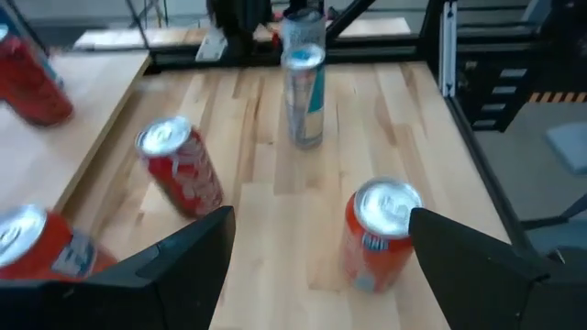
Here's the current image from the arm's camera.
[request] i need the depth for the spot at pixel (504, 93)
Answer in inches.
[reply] About 23.7 in.
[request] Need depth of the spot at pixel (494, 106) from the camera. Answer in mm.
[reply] About 628 mm.
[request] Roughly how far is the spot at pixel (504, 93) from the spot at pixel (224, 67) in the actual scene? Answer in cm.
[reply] About 57.1 cm.
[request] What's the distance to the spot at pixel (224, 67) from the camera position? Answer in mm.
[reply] About 585 mm.
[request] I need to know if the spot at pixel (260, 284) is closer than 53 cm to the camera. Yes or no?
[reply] Yes.
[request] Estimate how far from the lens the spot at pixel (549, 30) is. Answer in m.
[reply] About 0.547 m.
